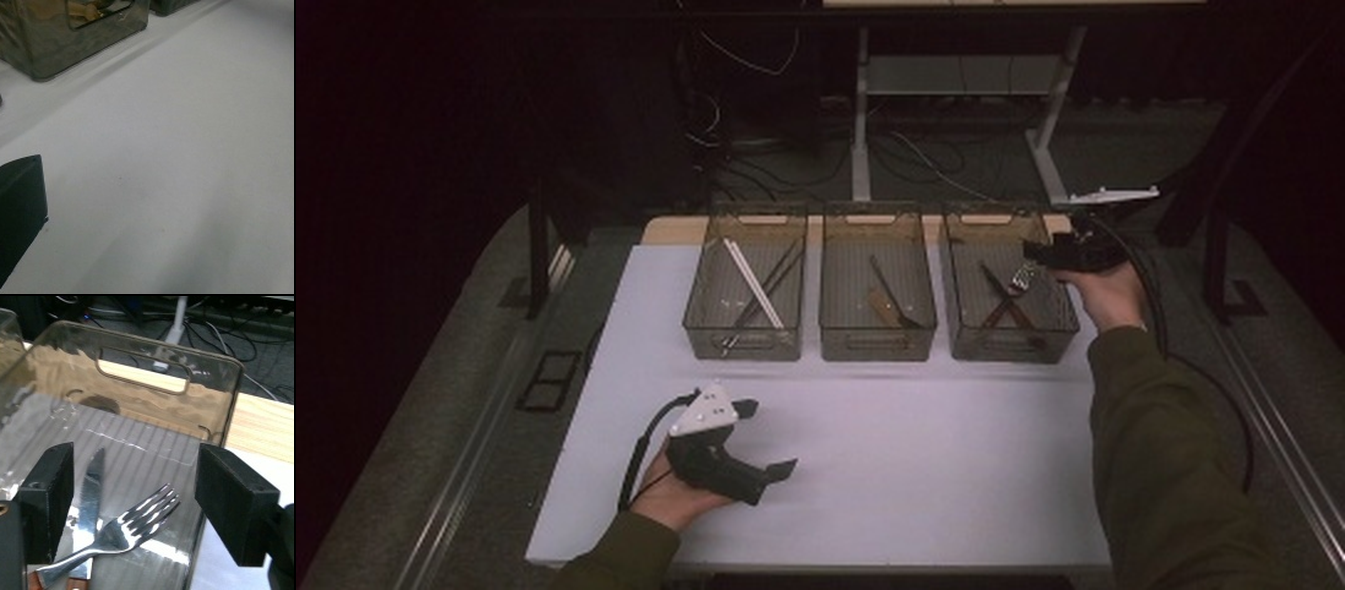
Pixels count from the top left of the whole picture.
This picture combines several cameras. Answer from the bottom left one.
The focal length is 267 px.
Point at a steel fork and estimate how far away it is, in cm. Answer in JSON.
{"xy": [128, 526], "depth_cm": 19.4}
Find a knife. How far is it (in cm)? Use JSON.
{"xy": [91, 492], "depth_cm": 20.9}
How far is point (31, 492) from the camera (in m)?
0.069
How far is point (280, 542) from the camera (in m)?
0.064
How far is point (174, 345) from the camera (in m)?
0.199
